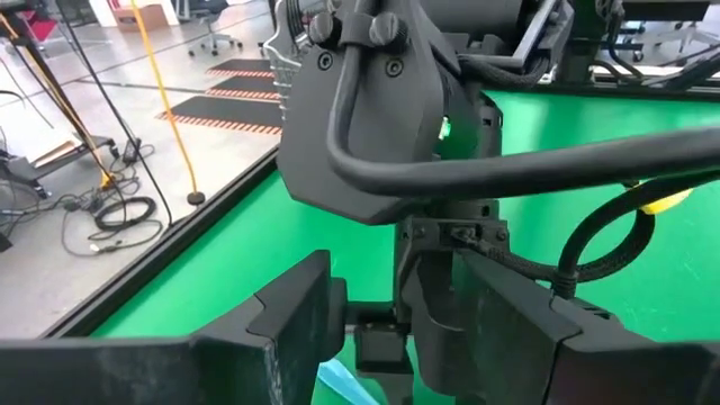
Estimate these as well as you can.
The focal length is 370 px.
I'd like to know which is nearer the camera: pixel (156, 133) or pixel (476, 114). Tell me briefly. Between pixel (156, 133) and pixel (476, 114), the one closer to the camera is pixel (476, 114).
How far off is pixel (287, 46) from pixel (156, 133) in millimeters? Tell me briefly. Measured in 3D, the distance from pixel (156, 133) to pixel (287, 46) is 2756 millimeters.
Compare the depth of pixel (96, 208) and pixel (287, 46); which is closer to the camera? Tell me briefly. Depth-wise, of pixel (96, 208) and pixel (287, 46), the nearer is pixel (287, 46).
How far does the camera sit from pixel (572, 55) in millimeters? Tell me briefly. Looking through the camera, pixel (572, 55) is about 583 millimeters away.
How far is pixel (476, 114) away from pixel (298, 154) in millimeters? Tell me briefly. Between pixel (476, 114) and pixel (298, 154), the distance is 77 millimeters.
Depth estimate for pixel (522, 330), please. [millimeters] Tell me briefly. The camera is separated from pixel (522, 330) by 70 millimeters.
What's the z-distance of pixel (298, 154) from the camera in millimeters? Tell me briefly. The depth of pixel (298, 154) is 133 millimeters.
Pixel (572, 55) and pixel (522, 330): distance in millimeters? Tell me briefly. Straight-line distance, pixel (572, 55) to pixel (522, 330): 654 millimeters.
